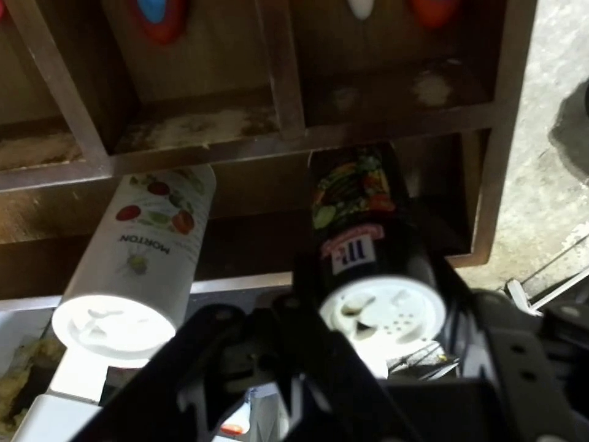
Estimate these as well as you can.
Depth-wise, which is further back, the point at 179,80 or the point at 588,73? point at 588,73
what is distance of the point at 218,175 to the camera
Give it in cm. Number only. 21.6
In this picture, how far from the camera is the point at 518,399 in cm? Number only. 8.0
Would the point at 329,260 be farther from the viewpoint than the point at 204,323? Yes.
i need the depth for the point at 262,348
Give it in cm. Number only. 11.8
